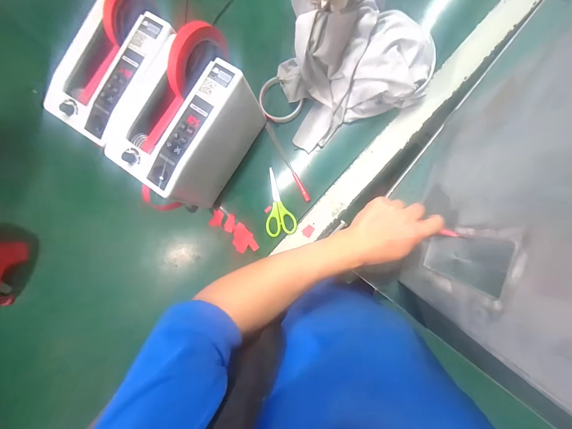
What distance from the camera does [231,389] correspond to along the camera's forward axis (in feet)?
0.648

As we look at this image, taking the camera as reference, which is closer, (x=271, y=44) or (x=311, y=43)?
(x=311, y=43)

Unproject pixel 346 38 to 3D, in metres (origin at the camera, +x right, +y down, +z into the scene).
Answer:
(0.090, -0.265, 0.364)

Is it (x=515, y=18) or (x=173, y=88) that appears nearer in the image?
(x=173, y=88)

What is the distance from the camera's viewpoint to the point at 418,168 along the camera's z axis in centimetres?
42.8

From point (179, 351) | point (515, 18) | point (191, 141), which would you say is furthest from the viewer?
point (515, 18)

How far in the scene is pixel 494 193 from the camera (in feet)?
0.815

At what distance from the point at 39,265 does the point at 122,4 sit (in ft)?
6.471

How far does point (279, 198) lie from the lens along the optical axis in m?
0.461

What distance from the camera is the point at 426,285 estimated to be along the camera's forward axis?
32.7 cm

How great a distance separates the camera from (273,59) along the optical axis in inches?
20.54

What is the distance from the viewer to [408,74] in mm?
366

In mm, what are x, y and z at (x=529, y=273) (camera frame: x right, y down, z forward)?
(186, 45, 185)

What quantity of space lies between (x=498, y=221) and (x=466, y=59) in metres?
0.343

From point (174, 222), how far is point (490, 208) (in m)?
1.469

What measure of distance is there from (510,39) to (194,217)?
4.752ft

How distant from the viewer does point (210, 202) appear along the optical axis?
47.2 cm

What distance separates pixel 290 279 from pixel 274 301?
0.029 m

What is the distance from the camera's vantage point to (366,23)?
0.351 metres

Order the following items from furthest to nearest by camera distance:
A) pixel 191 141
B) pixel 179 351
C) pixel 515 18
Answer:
pixel 515 18
pixel 191 141
pixel 179 351

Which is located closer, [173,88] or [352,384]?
[352,384]

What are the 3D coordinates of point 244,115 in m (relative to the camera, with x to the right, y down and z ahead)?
(-0.067, -0.162, 0.397)

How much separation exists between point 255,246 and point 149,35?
0.372 metres
